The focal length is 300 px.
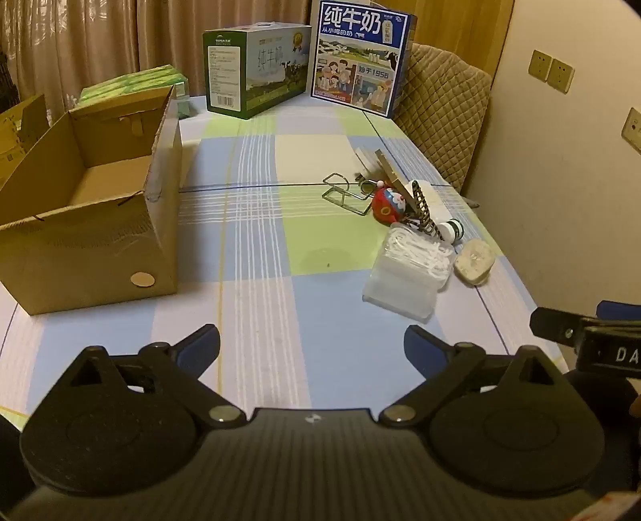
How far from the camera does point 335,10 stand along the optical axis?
0.54 metres

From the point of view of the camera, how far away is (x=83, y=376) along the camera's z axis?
0.210 feet

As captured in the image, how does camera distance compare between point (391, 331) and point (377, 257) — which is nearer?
point (391, 331)

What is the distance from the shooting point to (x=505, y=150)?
81.7 centimetres

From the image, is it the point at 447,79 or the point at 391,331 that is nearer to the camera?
the point at 391,331

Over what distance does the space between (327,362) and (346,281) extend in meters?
0.10

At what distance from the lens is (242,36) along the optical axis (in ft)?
1.52

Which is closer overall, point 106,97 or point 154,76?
point 106,97

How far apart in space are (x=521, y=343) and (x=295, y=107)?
673 millimetres

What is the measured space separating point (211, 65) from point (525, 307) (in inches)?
28.73

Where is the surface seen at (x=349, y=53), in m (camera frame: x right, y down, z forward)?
(0.088, -0.489, 0.609)

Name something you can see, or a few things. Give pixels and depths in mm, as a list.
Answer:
- empty cardboard box [91,225]: 195 mm

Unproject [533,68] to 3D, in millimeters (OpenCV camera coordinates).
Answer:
(684, -577, 603)

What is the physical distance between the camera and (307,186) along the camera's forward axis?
44.3 cm

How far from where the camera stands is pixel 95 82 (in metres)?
1.12

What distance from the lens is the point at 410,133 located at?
823 millimetres

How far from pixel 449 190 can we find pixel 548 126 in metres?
0.54

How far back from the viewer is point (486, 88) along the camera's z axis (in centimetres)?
74.1
